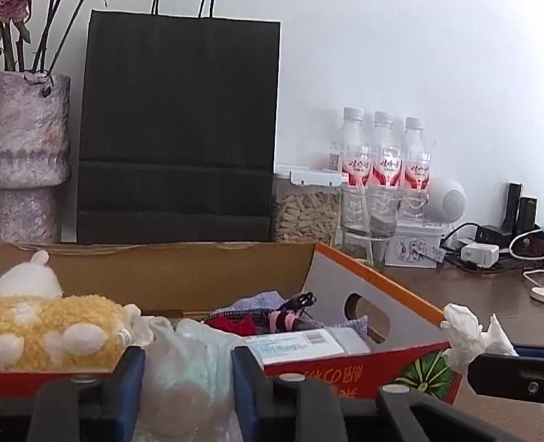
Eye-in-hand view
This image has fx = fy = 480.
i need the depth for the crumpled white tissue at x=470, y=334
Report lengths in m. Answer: The camera is 0.206 m from the crumpled white tissue at x=470, y=334.
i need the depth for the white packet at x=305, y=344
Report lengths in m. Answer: The camera is 0.247 m from the white packet at x=305, y=344.
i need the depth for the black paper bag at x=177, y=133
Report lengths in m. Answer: The camera is 0.588 m from the black paper bag at x=177, y=133.
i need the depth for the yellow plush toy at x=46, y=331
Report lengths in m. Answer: The camera is 0.253 m from the yellow plush toy at x=46, y=331.
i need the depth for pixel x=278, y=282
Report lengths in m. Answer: The camera is 0.463 m from pixel x=278, y=282.
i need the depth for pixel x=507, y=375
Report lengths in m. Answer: The camera is 0.175 m from pixel x=507, y=375.
